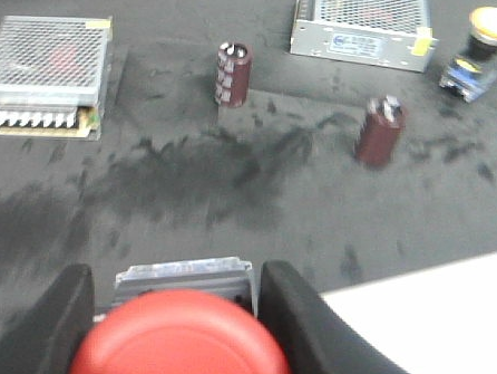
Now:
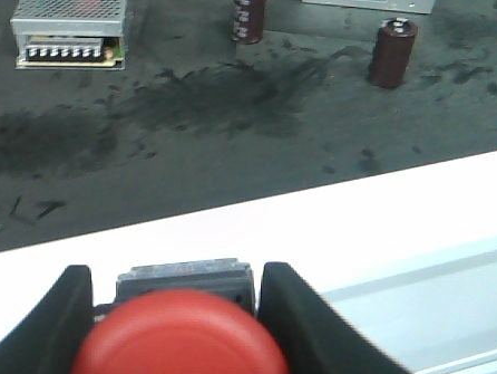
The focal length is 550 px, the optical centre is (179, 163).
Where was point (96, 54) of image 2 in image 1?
[69, 123]
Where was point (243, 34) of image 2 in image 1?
[226, 98]
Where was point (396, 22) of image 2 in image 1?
[386, 106]
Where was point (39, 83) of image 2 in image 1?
[8, 155]
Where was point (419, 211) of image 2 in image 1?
[400, 345]
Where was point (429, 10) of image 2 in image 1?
[422, 69]
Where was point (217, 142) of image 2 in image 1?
[194, 236]
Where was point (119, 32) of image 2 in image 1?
[95, 100]
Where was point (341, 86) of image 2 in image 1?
[326, 165]
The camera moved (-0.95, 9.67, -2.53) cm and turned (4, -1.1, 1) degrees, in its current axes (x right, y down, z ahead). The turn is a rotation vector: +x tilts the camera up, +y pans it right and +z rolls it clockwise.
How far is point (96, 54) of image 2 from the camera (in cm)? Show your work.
In image 1: (69, 123)
Lens distortion: small
Without the rotation = (69, 123) rotated by (-4, 1.1, -1) degrees = (80, 163)
Shift in y = 163 - 54 = 109 px
Pixels from centre = 163 - 163 = 0 px
Depth = (focal length × move down - pixels from centre × move ahead) / shift = (550 × 9.67 - 0 × (-2.53)) / 109 = (5318.5 - 0) / 109 = 5318.5 / 109 = 48.8 cm
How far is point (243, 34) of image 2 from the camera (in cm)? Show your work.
In image 1: (226, 98)
Lens distortion: small
Without the rotation = (226, 98) rotated by (-4, 1.1, -1) degrees = (236, 136)
Shift in y = 136 - 34 = 102 px
Pixels from centre = 136 - 163 = -27 px
Depth = (focal length × move down - pixels from centre × move ahead) / shift = (550 × 9.67 - (-27) × (-2.53)) / 102 = (5318.5 - 68.31) / 102 = 5250.19 / 102 = 51.5 cm
